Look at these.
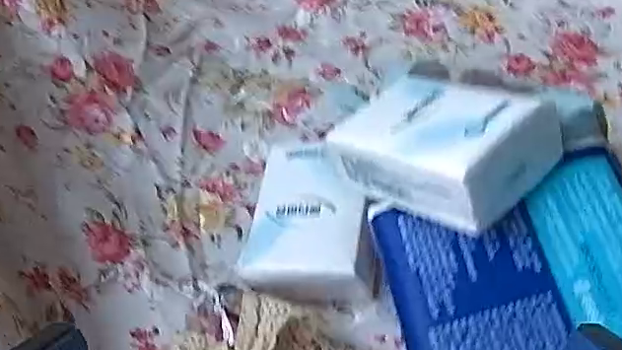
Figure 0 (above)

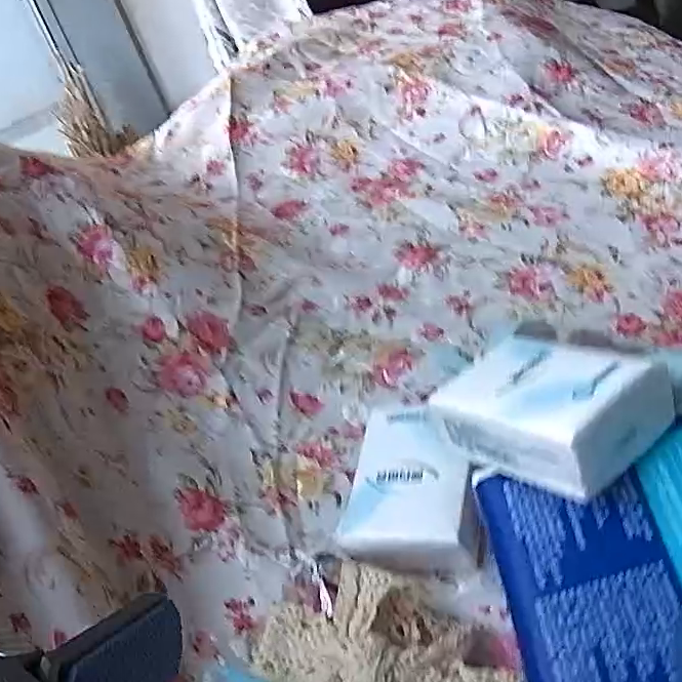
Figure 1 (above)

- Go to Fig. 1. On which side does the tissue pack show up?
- Right
